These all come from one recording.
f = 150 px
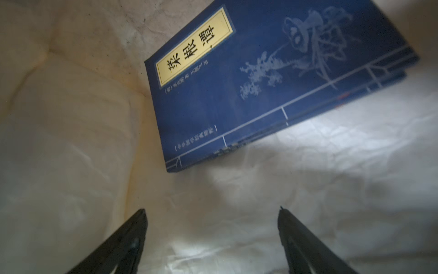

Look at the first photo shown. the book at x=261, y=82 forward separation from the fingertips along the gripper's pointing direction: 2.4in
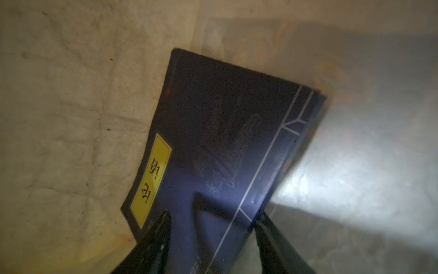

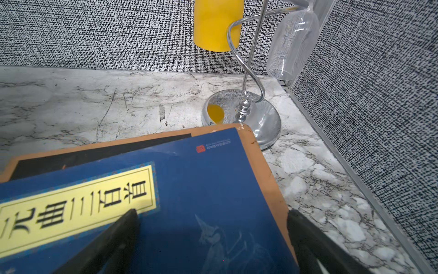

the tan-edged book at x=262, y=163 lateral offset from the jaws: 1.5in to the right
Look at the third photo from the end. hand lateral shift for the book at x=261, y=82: 1.4in to the right
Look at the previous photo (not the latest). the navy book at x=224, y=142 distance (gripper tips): 1.9in
